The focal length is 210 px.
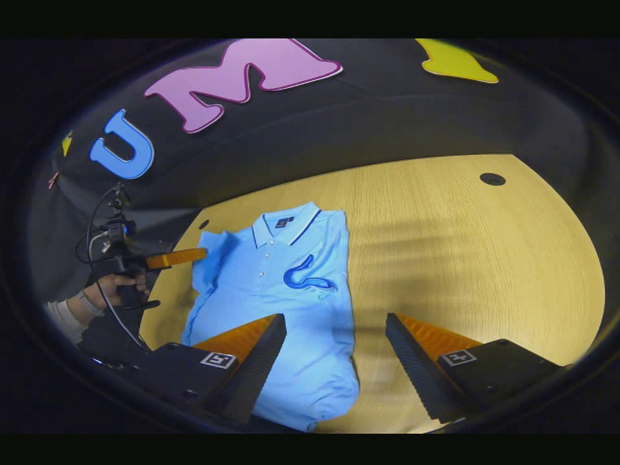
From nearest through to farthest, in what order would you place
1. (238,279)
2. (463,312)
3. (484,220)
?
(463,312) < (484,220) < (238,279)

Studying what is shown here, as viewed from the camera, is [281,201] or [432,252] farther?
[281,201]

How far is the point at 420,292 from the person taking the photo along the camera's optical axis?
0.247 metres

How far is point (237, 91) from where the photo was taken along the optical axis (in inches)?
13.72

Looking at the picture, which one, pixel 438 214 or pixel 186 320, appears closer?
pixel 438 214

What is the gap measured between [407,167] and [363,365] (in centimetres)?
50.2

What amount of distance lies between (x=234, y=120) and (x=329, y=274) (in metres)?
0.463

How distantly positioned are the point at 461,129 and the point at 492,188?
19.9 centimetres

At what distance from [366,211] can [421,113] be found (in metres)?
0.306

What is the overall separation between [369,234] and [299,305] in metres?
0.184

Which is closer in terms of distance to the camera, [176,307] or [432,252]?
[432,252]

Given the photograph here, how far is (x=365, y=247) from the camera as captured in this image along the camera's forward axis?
343 millimetres

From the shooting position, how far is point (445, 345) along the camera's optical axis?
0.245 feet

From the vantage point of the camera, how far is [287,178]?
2.067 feet

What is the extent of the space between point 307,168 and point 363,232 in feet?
1.056

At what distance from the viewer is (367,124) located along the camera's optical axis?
1.374ft

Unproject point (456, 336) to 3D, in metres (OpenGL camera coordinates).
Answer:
(0.081, -0.068, -0.081)

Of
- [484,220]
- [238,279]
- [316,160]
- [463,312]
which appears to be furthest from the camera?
[316,160]

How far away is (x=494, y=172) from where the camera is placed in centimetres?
32.8

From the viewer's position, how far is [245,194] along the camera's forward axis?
716 mm

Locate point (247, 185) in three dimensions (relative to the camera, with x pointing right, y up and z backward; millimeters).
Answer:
(-213, 179, -654)

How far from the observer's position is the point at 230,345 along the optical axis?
0.091m

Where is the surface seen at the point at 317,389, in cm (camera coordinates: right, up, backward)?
(0.2, -23.7, -20.1)
